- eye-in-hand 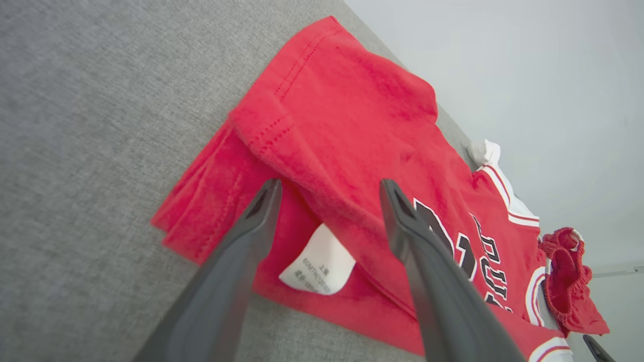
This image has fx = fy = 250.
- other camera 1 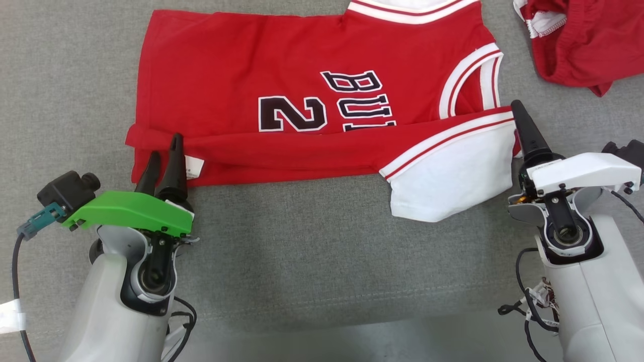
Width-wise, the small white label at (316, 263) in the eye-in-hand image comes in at 23 mm.
